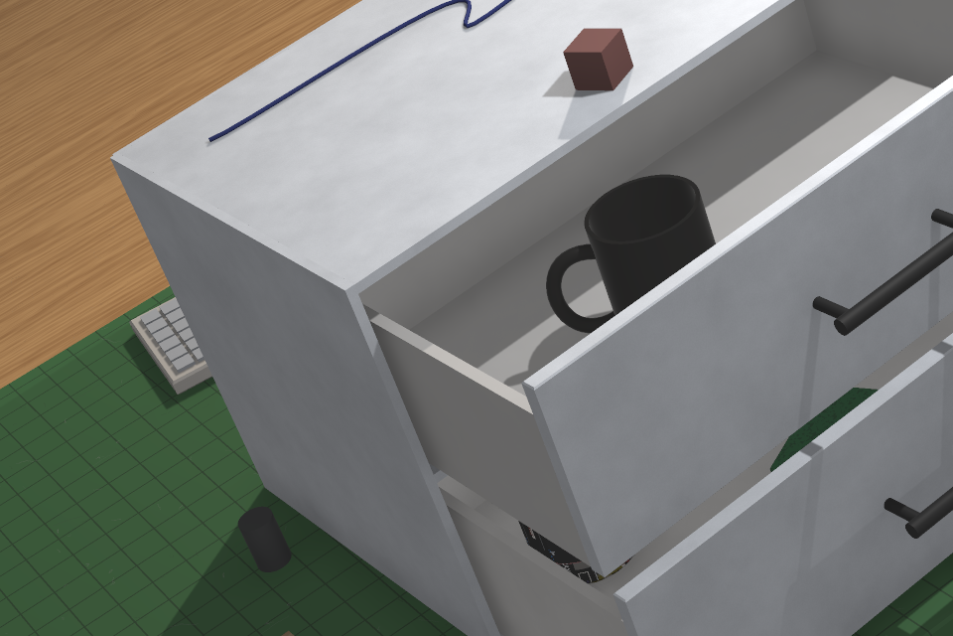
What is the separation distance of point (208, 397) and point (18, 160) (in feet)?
8.436

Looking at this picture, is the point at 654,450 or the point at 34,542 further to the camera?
the point at 34,542

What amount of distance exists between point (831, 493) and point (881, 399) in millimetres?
63

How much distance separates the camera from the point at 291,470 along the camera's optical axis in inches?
65.95

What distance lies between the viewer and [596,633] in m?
1.376

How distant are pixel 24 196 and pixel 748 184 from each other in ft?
9.258

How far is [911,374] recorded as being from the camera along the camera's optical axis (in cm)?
138.6

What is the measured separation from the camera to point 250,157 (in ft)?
5.038

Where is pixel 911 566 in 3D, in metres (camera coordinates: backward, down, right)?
(-1.435, 0.155, 0.272)

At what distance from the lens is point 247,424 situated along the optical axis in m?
1.702

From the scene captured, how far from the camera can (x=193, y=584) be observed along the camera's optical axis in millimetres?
1692

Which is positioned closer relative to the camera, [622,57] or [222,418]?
[622,57]

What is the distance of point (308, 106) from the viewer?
1570 mm

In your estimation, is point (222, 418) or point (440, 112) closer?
point (440, 112)

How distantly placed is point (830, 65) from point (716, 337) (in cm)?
45.8

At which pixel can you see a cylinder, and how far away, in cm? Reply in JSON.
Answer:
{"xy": [264, 539], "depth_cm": 165.8}

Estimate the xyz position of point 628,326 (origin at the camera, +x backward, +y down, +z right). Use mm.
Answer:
(-1257, 5, 83)

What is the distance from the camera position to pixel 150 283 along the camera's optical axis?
3.808m
